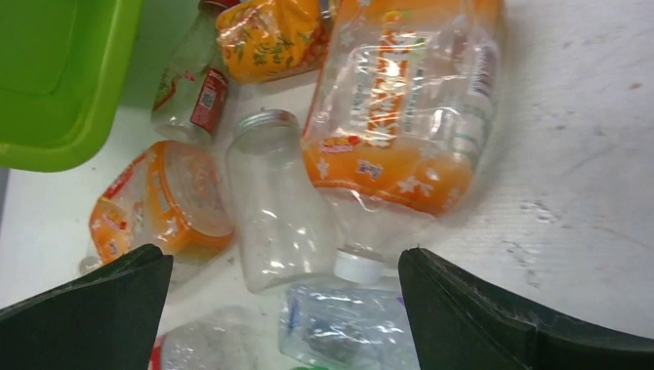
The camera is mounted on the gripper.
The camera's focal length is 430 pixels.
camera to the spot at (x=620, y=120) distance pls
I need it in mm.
255
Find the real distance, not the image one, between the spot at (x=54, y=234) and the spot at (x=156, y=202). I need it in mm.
309
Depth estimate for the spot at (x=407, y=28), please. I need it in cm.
25.4
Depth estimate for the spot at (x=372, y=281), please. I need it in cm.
26.6
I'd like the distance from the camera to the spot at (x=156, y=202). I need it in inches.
13.5
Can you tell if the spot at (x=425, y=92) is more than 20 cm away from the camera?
yep
